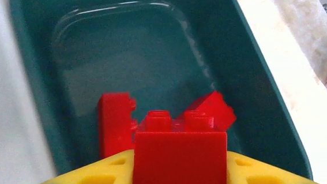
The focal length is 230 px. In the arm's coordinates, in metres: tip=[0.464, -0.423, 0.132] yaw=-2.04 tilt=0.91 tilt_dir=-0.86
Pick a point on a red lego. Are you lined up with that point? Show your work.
Red lego: at (180, 168)
Going straight down, the gripper lands at: (179, 163)
Offset right in the image ≈ -0.010 m
Offset up in the image ≈ -0.002 m
Image right, in the arm's axes = (cos(yaw), sin(yaw)) = (cos(-2.04), sin(-2.04)) = (-0.452, -0.892)
Image up, in the arm's axes = (-sin(yaw), cos(yaw)) = (0.892, -0.452)
Move = offset right × image right + offset up × image up = -0.010 × (-0.452, -0.892) + (-0.002) × (0.892, -0.452) = (0.003, 0.010) m
Target = tip + move = (0.464, -0.423) + (0.003, 0.010) = (0.467, -0.413) m
Distance to move = √(0.003² + 0.010²) = 0.010 m
Lined up (within 0.02 m)? 0.010 < 0.02, so yes
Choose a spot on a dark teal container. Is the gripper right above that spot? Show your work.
Dark teal container: at (251, 72)
Going straight down, the gripper lands at: (179, 163)
Offset right in the image ≈ 0.094 m
Offset up in the image ≈ 0.077 m
Image right, in the arm's axes = (cos(yaw), sin(yaw)) = (cos(-2.04), sin(-2.04)) = (-0.452, -0.892)
Image up, in the arm's axes = (-sin(yaw), cos(yaw)) = (0.892, -0.452)
Move = offset right × image right + offset up × image up = 0.094 × (-0.452, -0.892) + 0.077 × (0.892, -0.452) = (0.026, -0.119) m
Target = tip + move = (0.464, -0.423) + (0.026, -0.119) = (0.490, -0.542) m
Distance to move = √(0.026² + (-0.119)²) = 0.122 m
Lined up (within 0.02 m)? 0.122 ≥ 0.02, so no
